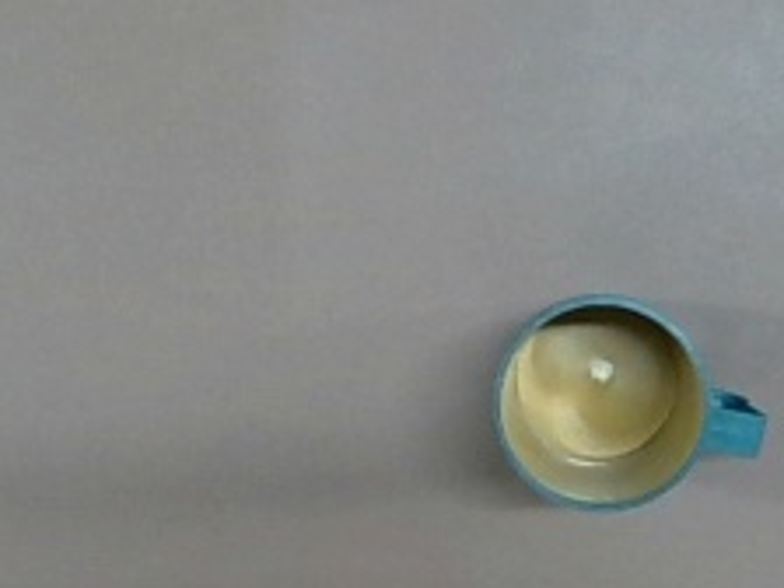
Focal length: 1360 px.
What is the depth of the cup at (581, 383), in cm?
58.9
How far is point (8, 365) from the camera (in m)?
0.62
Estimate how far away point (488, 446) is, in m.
0.62
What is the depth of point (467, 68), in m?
0.59
